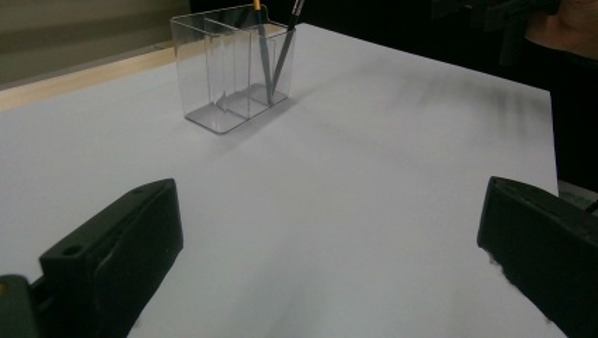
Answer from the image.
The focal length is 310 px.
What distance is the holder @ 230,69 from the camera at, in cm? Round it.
29 centimeters
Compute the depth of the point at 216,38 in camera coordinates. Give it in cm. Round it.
26 centimeters
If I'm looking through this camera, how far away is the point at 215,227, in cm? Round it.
22 centimeters
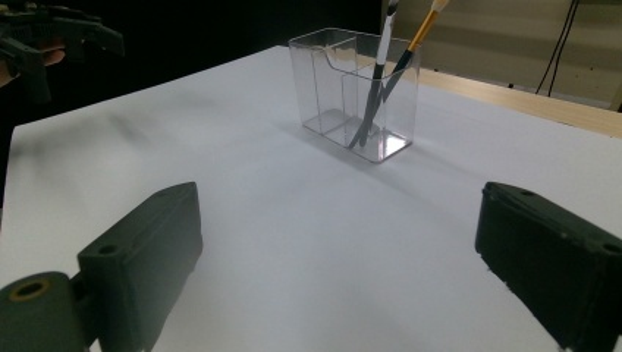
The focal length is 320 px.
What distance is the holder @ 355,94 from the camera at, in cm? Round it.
28 centimeters
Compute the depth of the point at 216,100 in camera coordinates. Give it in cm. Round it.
49 centimeters
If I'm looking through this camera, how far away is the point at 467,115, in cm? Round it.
36 centimeters
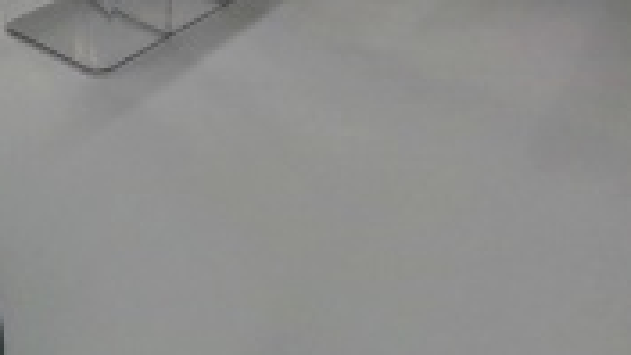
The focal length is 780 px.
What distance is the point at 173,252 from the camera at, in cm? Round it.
25 centimeters
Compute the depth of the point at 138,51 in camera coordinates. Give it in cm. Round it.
33 centimeters
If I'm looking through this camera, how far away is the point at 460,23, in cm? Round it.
39 centimeters
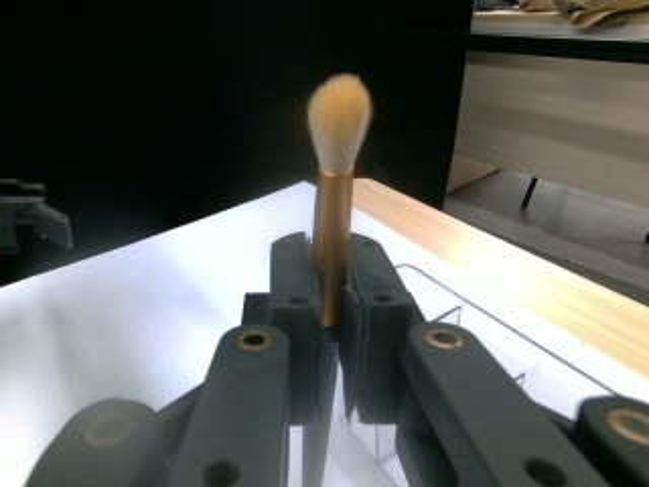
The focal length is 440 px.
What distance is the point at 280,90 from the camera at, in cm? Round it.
110 centimeters
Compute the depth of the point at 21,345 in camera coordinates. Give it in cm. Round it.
38 centimeters
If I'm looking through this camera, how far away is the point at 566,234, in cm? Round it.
165 centimeters
